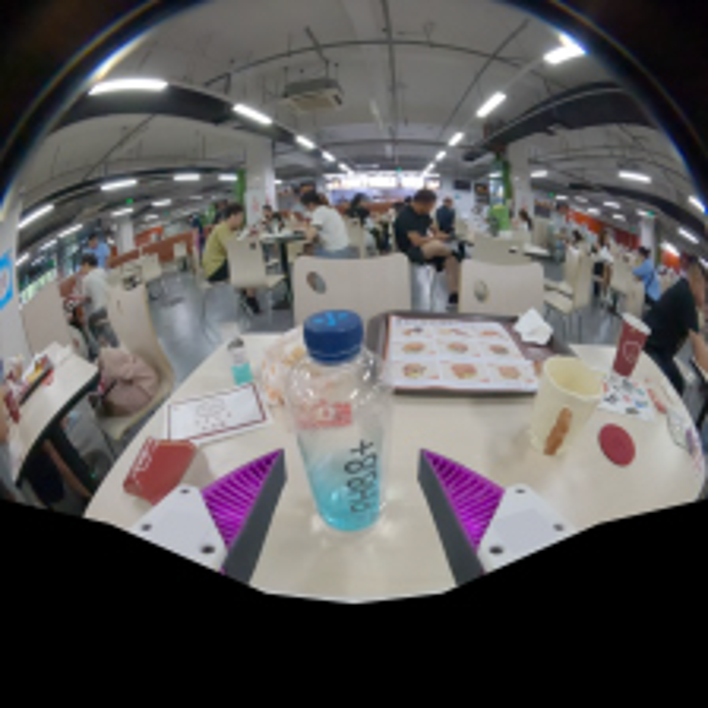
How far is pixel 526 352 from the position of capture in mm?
477

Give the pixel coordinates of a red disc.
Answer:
(617,447)

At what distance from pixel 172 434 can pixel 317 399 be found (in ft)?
1.082

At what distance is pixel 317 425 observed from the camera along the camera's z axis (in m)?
0.147

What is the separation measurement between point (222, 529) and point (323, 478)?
0.355 feet

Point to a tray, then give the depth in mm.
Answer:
(459, 352), 490 mm

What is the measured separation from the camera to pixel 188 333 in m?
2.628

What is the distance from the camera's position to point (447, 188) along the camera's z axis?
643.4 cm

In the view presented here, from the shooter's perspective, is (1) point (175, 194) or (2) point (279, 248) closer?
(2) point (279, 248)

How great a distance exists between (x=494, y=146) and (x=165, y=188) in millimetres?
8925

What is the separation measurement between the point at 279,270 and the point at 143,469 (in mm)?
3031

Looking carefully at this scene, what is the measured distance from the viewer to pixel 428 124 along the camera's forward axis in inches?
182.39

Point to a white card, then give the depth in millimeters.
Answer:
(216, 415), 370 millimeters

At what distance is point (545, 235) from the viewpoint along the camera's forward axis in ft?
16.543

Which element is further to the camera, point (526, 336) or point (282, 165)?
point (282, 165)

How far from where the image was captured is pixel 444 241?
2.363 metres

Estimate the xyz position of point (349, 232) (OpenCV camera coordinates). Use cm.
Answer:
(-7.0, -129.5, 278.5)

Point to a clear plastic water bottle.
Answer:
(339, 428)

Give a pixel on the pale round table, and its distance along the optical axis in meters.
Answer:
(349, 545), 0.211 meters

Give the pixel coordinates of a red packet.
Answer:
(156, 472)

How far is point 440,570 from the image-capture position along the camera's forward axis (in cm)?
17.8

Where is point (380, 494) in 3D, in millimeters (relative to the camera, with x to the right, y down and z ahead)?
(21, 117, 205)

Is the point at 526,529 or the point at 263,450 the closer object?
the point at 526,529
